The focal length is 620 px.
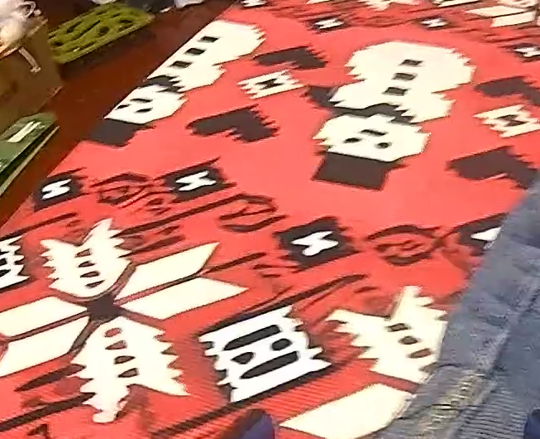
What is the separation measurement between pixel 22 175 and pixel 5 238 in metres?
1.057

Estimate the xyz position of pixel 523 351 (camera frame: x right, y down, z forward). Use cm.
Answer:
(7.7, 4.0, 17.5)

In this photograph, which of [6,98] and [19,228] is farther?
[6,98]

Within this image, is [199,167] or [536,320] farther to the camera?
[199,167]

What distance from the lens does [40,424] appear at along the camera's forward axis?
18.9 cm

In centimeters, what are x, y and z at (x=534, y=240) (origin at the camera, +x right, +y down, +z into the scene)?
(9.8, 0.7, 21.5)

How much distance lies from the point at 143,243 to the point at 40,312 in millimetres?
51

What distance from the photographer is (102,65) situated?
1.615 metres

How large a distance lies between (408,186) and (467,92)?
3.59 inches

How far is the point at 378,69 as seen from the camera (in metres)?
0.340

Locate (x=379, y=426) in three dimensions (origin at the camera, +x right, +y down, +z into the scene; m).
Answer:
(0.032, 0.062, 0.175)

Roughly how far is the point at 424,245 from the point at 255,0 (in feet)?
0.920

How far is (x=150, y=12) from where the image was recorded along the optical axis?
1.808 metres

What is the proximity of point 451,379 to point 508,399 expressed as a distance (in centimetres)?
1.8

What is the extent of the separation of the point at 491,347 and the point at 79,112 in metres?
1.399

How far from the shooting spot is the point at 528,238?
8.53 inches

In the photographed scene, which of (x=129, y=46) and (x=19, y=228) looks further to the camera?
(x=129, y=46)

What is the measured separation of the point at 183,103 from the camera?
0.333 metres

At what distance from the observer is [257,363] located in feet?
0.651

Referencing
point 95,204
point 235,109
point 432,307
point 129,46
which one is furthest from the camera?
point 129,46

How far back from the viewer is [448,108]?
30.4 centimetres

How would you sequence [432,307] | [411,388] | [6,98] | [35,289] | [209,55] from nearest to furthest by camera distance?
1. [411,388]
2. [432,307]
3. [35,289]
4. [209,55]
5. [6,98]

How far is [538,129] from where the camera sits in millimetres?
283
